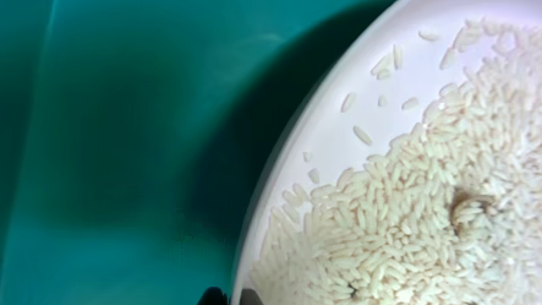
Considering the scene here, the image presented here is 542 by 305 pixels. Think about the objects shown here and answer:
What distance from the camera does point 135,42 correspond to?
117 mm

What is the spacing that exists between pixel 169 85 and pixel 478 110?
3.70 inches

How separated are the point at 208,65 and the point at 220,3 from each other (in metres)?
0.019

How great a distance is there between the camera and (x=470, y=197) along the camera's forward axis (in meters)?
0.130

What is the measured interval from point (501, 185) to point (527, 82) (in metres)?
0.033

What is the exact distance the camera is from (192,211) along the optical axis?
0.421 feet

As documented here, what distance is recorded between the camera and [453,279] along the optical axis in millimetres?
129

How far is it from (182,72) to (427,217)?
0.086 m

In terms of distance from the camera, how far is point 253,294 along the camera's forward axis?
0.086m

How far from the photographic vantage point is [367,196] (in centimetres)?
11.2

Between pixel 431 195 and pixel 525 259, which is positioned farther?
pixel 525 259

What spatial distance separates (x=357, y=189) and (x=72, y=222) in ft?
0.284

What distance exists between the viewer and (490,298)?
0.452ft

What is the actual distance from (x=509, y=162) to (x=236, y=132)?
8.8 cm

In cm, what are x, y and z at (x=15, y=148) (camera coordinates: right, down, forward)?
(-7.5, -0.1, 10.9)

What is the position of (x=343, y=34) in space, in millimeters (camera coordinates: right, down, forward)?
(23, -39, 136)

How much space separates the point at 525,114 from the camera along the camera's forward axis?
134 mm

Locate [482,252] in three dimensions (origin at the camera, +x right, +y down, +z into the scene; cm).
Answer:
(6.8, 3.2, 13.4)

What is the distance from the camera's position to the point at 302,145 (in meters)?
0.100

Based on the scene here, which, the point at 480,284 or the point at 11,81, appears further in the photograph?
the point at 480,284
